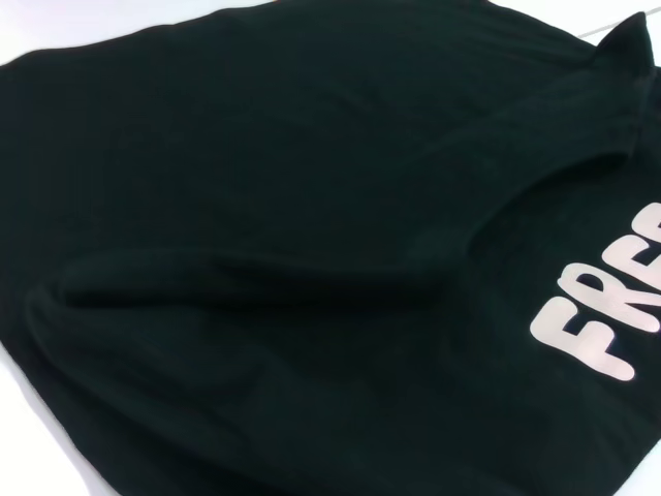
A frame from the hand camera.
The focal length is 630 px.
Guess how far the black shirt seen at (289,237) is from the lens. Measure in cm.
It's 32cm away.
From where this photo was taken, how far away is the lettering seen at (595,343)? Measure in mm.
I'd estimate 290mm.
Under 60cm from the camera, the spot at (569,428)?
yep
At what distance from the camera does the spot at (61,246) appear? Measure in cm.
Depth: 30cm.
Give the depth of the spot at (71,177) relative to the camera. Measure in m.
That's 0.34m.
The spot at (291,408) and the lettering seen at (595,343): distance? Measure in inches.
Around 6in.
